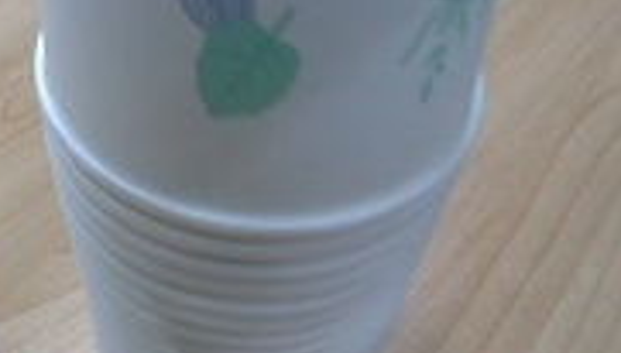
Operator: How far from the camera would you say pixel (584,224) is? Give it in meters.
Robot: Its depth is about 0.240 m.
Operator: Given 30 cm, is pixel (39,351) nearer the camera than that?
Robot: yep
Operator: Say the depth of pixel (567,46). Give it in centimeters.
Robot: It's 29.9 cm away.
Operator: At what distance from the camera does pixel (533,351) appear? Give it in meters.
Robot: 0.207 m or so.
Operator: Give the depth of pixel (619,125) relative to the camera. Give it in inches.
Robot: Estimated at 10.7 in.
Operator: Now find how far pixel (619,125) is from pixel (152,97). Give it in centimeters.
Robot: Straight line: 22.2 cm.
